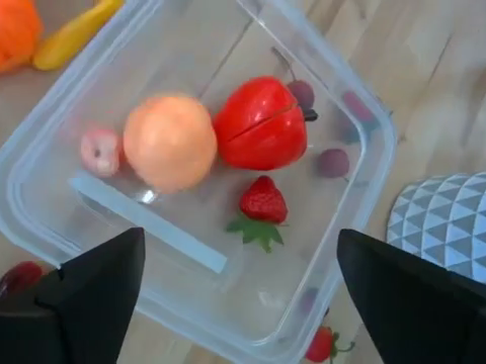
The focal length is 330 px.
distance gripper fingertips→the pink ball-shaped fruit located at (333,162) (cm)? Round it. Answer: 17
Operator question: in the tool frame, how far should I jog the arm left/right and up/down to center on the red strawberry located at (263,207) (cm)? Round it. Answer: right 2, down 3
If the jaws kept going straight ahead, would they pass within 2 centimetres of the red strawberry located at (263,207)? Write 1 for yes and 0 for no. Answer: 0
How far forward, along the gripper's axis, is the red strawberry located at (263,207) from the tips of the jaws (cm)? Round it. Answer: 10
